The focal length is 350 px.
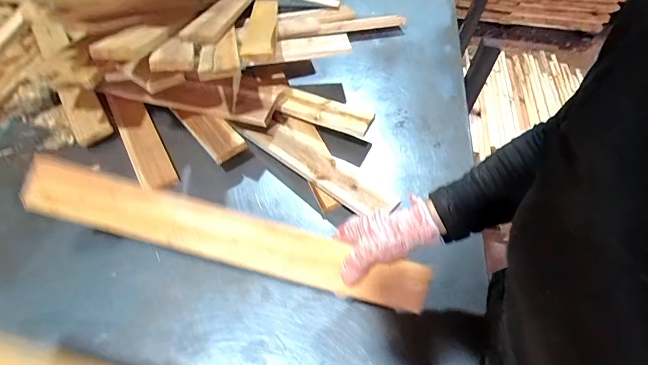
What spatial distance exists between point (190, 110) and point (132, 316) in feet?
1.18

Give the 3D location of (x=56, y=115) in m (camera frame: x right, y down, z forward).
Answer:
(-0.524, -0.131, 0.681)

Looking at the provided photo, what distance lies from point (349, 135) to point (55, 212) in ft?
1.50

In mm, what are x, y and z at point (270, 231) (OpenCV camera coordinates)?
(-64, 59, 420)

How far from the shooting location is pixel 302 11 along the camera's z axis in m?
0.94

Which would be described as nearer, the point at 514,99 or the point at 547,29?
the point at 514,99

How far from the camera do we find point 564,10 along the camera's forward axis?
6.234 feet

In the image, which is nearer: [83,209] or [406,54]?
[83,209]

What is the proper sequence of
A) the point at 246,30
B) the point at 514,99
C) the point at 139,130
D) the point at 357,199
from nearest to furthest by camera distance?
the point at 357,199 → the point at 139,130 → the point at 246,30 → the point at 514,99

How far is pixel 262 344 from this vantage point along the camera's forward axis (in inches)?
18.17

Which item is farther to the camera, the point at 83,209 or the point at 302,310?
the point at 302,310

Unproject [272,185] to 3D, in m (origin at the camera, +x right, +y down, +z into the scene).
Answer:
(-0.091, 0.006, 0.609)

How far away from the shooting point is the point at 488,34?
81.22 inches

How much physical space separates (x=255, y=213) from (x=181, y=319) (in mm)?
192

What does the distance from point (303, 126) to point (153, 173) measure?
284mm

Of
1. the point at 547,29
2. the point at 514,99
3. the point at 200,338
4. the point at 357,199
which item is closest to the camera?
the point at 200,338

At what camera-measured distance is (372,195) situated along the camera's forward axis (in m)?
0.56

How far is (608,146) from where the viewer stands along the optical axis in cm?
19.1

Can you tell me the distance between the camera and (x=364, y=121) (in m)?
0.64

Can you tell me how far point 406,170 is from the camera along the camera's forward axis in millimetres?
635

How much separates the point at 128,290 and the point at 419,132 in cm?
57.2

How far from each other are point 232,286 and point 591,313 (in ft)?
1.42

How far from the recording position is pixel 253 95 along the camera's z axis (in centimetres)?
62.9
